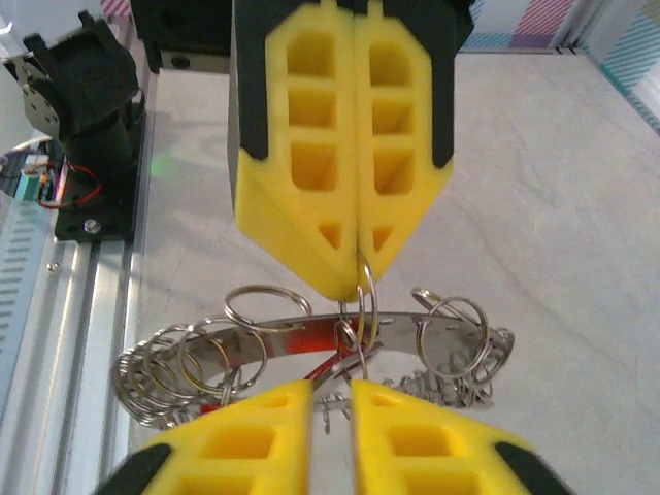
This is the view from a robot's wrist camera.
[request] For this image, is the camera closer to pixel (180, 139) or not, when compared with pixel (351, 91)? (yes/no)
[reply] No.
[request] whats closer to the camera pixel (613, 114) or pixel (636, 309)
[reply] pixel (636, 309)
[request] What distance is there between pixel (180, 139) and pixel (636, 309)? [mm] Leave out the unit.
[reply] 529
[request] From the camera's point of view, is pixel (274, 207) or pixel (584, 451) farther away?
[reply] pixel (584, 451)
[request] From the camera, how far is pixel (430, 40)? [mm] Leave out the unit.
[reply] 95
